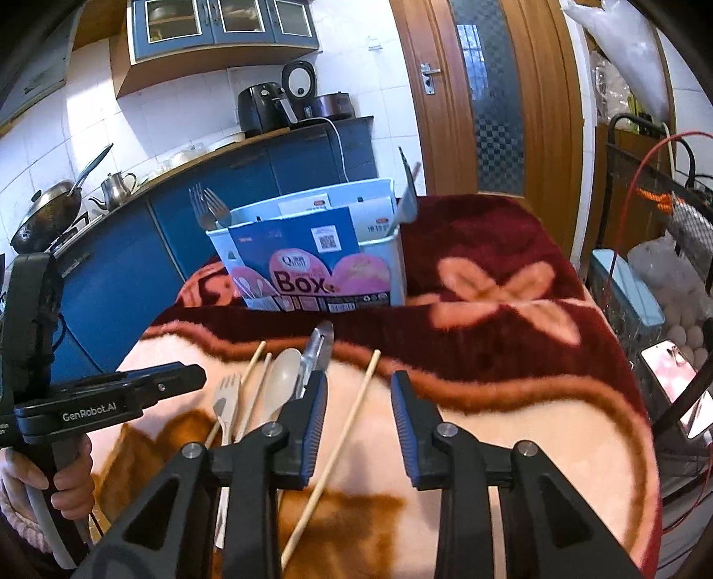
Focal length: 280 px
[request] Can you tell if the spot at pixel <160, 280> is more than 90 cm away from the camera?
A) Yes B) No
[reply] B) No
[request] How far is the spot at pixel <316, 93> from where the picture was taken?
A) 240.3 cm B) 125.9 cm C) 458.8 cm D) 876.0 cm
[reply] B) 125.9 cm
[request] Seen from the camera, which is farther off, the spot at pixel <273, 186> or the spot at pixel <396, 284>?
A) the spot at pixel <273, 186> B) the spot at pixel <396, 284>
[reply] A) the spot at pixel <273, 186>
